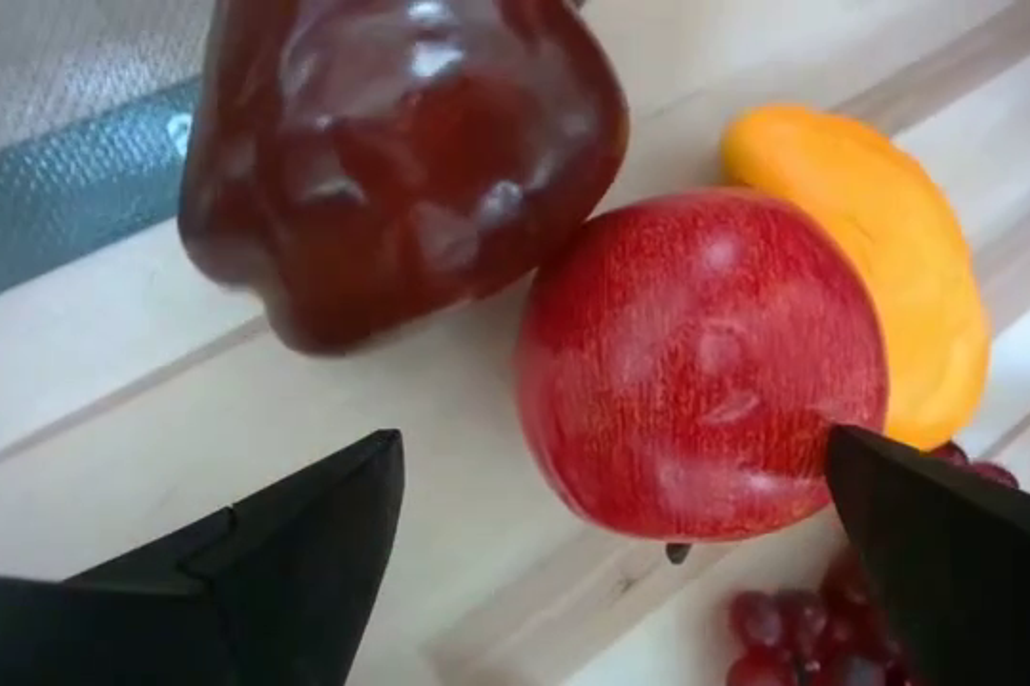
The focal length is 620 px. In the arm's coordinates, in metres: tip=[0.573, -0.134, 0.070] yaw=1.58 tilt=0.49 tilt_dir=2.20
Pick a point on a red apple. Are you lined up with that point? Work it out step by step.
Red apple: pixel (704, 363)
Going straight down, the gripper lands at: (613, 455)
Gap right in the image ≈ 0.013 m
Gap up in the image ≈ 0.017 m
Image right, in the arm's axes = (cos(yaw), sin(yaw)) = (cos(1.58), sin(1.58)) = (-0.009, 1.000)
Image up, in the arm's axes = (-sin(yaw), cos(yaw)) = (-1.000, -0.009)
Move = gap right × image right + gap up × image up = 0.013 × (-0.009, 1.000) + 0.017 × (-1.000, -0.009) = (-0.017, 0.013) m
New position = tip + move = (0.573, -0.134) + (-0.017, 0.013) = (0.556, -0.121) m
Length of the move = √((-0.017)² + 0.013²) = 0.021 m
Lined up (within 0.02 m)? 0.021 ≥ 0.02, so no
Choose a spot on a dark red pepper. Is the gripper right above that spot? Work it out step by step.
Dark red pepper: pixel (391, 155)
Going straight down, the gripper lands at: (613, 455)
Gap right in the image ≈ -0.038 m
Gap up in the image ≈ 0.049 m
Image right, in the arm's axes = (cos(yaw), sin(yaw)) = (cos(1.58), sin(1.58)) = (-0.009, 1.000)
Image up, in the arm's axes = (-sin(yaw), cos(yaw)) = (-1.000, -0.009)
Move = gap right × image right + gap up × image up = -0.038 × (-0.009, 1.000) + 0.049 × (-1.000, -0.009) = (-0.049, -0.038) m
New position = tip + move = (0.573, -0.134) + (-0.049, -0.038) = (0.524, -0.172) m
Length of the move = √((-0.049)² + (-0.038)²) = 0.062 m
Lined up (within 0.02 m)? 0.062 ≥ 0.02, so no
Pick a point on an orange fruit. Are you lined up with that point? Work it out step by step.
Orange fruit: pixel (878, 248)
Going straight down, the gripper lands at: (613, 455)
Gap right in the image ≈ 0.083 m
Gap up in the image ≈ 0.040 m
Image right, in the arm's axes = (cos(yaw), sin(yaw)) = (cos(1.58), sin(1.58)) = (-0.009, 1.000)
Image up, in the arm's axes = (-sin(yaw), cos(yaw)) = (-1.000, -0.009)
Move = gap right × image right + gap up × image up = 0.083 × (-0.009, 1.000) + 0.040 × (-1.000, -0.009) = (-0.041, 0.083) m
New position = tip + move = (0.573, -0.134) + (-0.041, 0.083) = (0.532, -0.051) m
Length of the move = √((-0.041)² + 0.083²) = 0.093 m
Lined up (within 0.02 m)? 0.093 ≥ 0.02, so no
